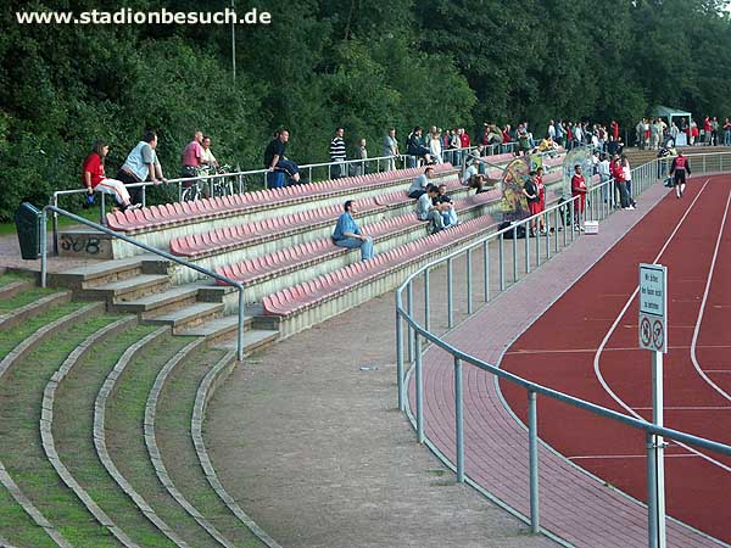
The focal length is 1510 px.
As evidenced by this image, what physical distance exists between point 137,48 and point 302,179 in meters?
6.12

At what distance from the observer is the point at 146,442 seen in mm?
12672

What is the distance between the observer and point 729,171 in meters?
79.1

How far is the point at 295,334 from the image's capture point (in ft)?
70.1

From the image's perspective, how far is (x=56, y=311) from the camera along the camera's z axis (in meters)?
17.6

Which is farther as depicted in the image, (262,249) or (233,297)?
(262,249)

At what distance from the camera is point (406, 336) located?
1966cm

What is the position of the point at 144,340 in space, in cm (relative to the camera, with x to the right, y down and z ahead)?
(-253, 76, 1720)

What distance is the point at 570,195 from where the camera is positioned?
39.2 meters

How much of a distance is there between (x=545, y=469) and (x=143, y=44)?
1267 inches

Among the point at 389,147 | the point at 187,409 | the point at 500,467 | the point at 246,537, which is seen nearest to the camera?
the point at 246,537

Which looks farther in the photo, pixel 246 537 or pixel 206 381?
pixel 206 381

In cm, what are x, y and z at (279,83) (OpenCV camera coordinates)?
(-282, -625, 4941)

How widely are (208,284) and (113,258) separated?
1.41 metres

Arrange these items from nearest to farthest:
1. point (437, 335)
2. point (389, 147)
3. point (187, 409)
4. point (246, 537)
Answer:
point (246, 537)
point (187, 409)
point (437, 335)
point (389, 147)

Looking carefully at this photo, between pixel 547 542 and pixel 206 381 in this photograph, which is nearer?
pixel 547 542

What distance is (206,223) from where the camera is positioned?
2438 cm

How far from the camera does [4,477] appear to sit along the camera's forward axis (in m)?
9.79

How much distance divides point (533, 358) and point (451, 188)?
69.6 ft

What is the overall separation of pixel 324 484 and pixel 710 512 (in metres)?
3.75

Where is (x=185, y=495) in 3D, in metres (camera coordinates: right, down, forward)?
(-1.36, 1.67, 11.36)

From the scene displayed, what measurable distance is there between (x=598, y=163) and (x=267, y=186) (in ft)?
81.9

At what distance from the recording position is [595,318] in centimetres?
2294
